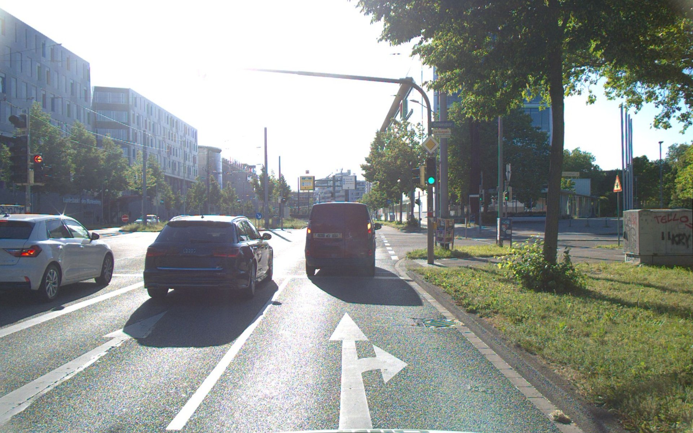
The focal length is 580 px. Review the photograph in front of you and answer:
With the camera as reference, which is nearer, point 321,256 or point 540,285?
point 540,285

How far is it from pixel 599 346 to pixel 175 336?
493 centimetres

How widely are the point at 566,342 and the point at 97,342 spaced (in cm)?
534

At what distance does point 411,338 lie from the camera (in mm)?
7183

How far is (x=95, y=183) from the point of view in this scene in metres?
76.0

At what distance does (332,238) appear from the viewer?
13.8 m

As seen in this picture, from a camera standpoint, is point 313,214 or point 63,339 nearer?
point 63,339

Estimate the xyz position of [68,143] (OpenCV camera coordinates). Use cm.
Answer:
(-3303, -769, 6796)

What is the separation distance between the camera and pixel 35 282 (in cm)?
924

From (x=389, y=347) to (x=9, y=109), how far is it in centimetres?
8815

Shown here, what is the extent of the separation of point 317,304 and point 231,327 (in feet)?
7.38

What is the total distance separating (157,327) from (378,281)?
6577mm

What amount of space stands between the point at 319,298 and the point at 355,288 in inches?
56.8

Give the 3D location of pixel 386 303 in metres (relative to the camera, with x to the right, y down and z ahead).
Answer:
(0.60, 1.49, 10.07)

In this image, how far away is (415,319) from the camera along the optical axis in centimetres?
856

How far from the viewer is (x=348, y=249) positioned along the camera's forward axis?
13.8m

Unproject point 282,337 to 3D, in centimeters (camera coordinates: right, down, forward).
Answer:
(-87, 149, 731)

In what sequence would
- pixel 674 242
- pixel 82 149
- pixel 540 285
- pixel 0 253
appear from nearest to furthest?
pixel 0 253, pixel 540 285, pixel 674 242, pixel 82 149

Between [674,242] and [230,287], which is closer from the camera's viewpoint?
[230,287]

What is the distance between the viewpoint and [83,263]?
11019mm

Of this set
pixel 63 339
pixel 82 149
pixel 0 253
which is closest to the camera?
pixel 63 339

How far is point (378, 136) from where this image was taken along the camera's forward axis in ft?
222

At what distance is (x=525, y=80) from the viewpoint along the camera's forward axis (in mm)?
12154
